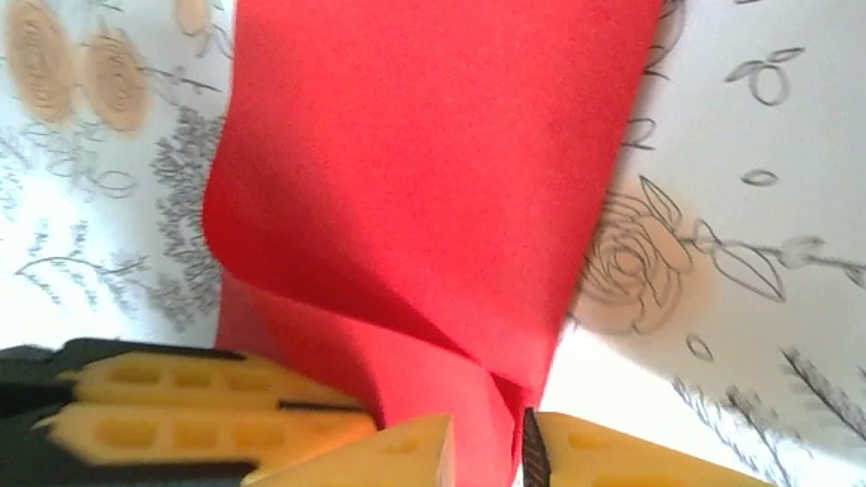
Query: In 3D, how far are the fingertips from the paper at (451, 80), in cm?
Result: 6.3 centimeters
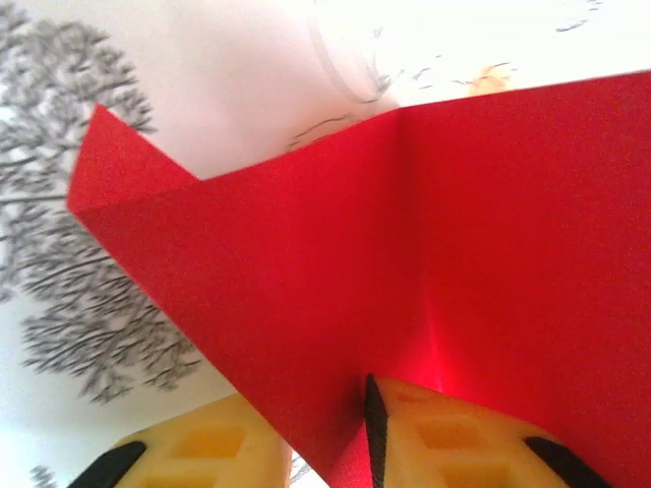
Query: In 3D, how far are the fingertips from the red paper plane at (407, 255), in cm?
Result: 3.9 centimeters
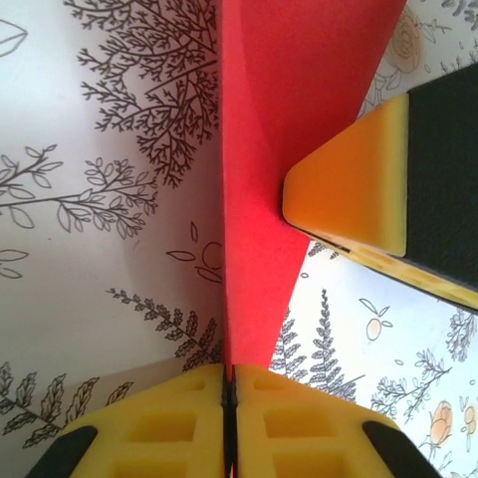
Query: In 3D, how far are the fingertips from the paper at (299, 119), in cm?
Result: 7.8 centimeters
